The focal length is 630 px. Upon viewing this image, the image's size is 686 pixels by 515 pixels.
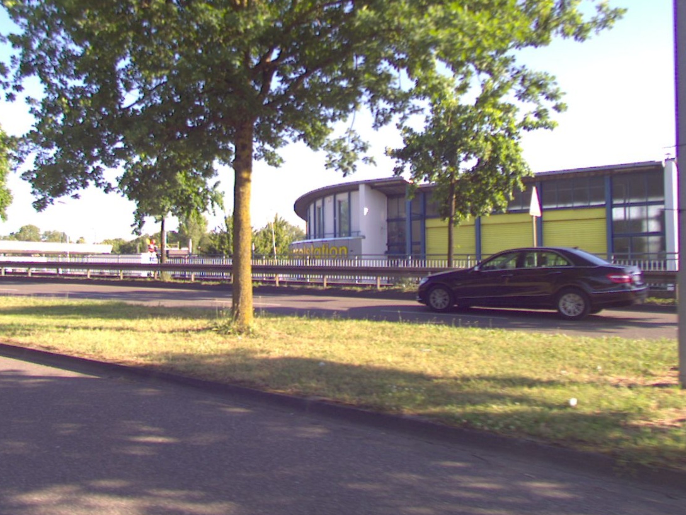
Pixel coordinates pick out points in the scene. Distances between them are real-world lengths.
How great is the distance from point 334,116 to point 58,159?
5.11 meters

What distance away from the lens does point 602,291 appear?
12.7 meters

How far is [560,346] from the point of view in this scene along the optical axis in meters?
8.47

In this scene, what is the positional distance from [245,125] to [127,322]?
406 centimetres

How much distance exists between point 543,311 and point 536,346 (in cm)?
658

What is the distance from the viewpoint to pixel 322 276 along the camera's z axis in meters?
24.5

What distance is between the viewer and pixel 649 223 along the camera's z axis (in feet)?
96.2

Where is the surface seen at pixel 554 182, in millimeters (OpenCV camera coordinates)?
(10175, -3555, 31596)

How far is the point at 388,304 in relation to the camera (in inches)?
652

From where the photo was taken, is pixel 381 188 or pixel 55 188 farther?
pixel 381 188

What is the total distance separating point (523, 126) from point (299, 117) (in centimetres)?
1048

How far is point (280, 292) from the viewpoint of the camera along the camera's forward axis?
20.6 metres

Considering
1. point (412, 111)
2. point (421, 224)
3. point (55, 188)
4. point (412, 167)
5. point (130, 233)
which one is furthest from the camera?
point (421, 224)

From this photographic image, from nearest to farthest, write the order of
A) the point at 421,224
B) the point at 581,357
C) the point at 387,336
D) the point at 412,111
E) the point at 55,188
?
the point at 581,357
the point at 412,111
the point at 387,336
the point at 55,188
the point at 421,224

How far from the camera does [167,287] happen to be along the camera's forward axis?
23.0m

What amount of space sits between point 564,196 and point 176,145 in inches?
955

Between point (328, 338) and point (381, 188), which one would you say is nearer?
point (328, 338)

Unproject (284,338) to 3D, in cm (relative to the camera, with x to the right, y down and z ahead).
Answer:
(-87, 115, 919)

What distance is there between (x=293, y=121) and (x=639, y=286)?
7.49 meters

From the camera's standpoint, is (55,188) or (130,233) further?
(130,233)

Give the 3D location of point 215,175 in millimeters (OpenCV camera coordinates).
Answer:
(-2559, -1583, 12341)

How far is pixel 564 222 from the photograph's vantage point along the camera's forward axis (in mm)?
31477

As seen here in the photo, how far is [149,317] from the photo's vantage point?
12.0 metres
